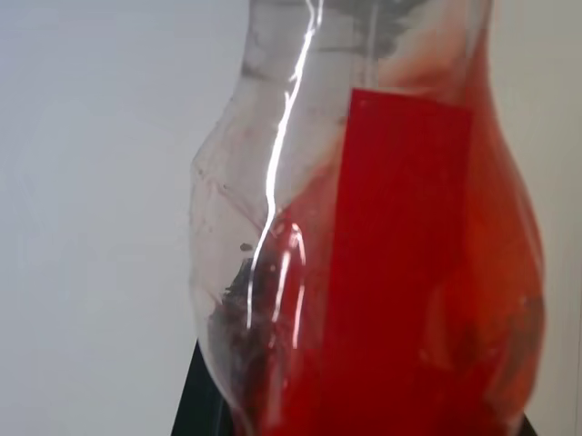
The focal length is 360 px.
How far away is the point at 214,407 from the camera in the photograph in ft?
0.182

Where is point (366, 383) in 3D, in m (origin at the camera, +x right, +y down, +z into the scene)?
(0.015, 0.032, 0.070)

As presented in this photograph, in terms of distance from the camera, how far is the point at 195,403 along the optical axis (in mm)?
58

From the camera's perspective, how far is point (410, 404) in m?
0.067

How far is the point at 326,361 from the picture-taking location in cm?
7.5

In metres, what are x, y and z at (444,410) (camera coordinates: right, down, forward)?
(0.031, 0.038, 0.071)

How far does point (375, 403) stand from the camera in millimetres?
63

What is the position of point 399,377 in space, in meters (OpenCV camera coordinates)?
(0.023, 0.034, 0.077)

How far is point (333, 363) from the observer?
2.94 inches

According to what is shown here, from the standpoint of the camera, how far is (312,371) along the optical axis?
0.069m

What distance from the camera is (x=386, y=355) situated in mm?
86

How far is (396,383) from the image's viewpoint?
7.3 centimetres
